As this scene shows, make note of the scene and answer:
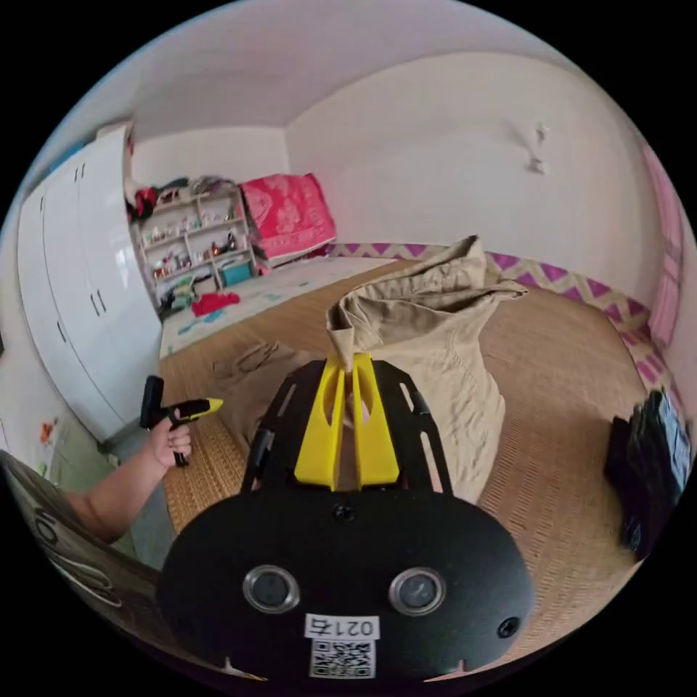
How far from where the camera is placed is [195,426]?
18.33 inches

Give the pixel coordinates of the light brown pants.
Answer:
(428, 341)

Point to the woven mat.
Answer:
(559,377)
